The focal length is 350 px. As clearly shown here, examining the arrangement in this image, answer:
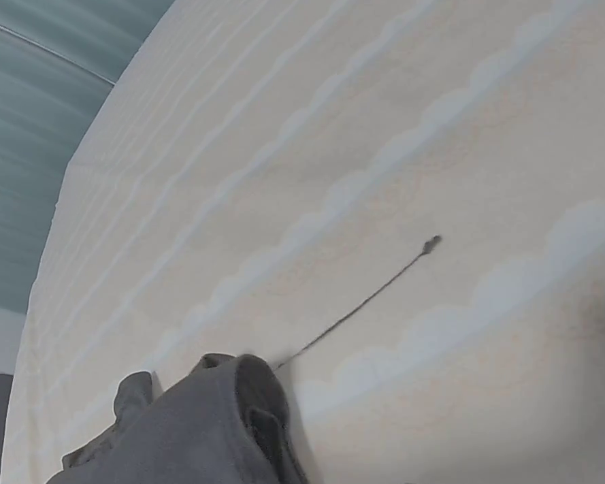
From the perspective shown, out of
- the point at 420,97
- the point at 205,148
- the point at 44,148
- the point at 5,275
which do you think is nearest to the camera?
the point at 420,97

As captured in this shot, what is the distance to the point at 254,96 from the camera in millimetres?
266

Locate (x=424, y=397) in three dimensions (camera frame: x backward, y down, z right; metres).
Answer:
(-0.104, 0.047, 0.040)

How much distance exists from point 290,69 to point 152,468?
0.265 m

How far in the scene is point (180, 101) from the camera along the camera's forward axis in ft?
1.284

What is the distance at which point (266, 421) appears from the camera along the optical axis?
0.126 metres

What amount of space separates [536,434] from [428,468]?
33 mm

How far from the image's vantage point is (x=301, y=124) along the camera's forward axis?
0.685 feet

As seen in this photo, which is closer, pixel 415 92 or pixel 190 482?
pixel 190 482

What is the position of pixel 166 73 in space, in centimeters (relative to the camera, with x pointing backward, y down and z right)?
(-52.5, -27.6, -20.3)

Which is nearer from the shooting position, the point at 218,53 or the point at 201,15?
the point at 218,53

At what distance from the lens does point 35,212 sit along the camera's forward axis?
1.476m

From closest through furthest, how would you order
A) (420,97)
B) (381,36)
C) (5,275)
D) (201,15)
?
(420,97) → (381,36) → (201,15) → (5,275)

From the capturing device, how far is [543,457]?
75mm

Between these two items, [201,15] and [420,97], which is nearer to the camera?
[420,97]

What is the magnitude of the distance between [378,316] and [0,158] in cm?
180.9

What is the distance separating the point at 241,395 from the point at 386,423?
0.189 feet

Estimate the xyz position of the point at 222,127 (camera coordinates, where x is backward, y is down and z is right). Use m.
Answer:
(-0.279, -0.093, -0.061)

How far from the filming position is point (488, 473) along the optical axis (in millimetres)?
82

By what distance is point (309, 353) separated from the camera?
13.8 centimetres

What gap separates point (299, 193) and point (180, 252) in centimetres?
10.7

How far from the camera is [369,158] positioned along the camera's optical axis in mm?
163

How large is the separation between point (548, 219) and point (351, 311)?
0.075 metres
